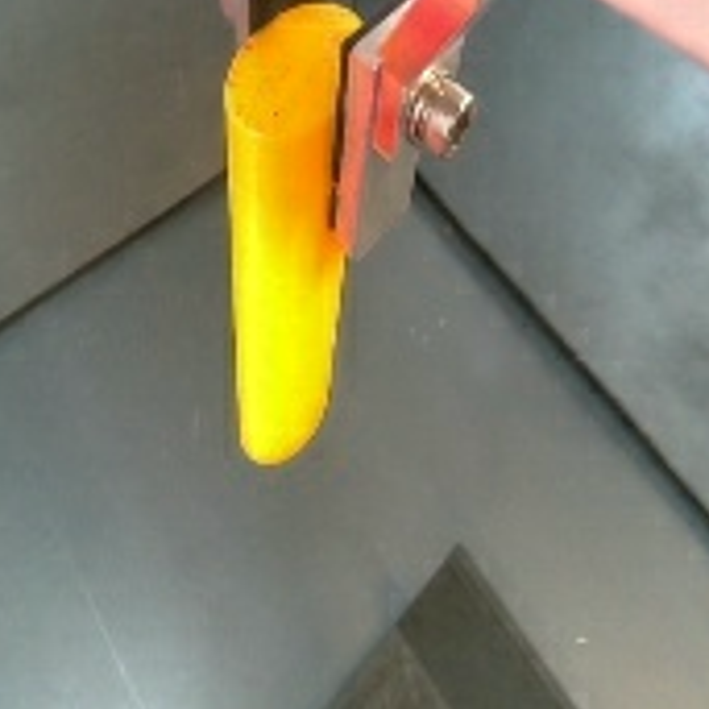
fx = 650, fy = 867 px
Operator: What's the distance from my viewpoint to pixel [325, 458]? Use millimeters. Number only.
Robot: 323
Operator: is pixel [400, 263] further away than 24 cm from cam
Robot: yes
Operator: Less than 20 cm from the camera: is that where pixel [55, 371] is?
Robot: no
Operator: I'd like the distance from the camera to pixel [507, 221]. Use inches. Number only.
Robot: 14.7
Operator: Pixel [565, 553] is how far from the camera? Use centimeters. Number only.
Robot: 32.5
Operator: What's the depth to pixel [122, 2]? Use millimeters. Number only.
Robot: 321
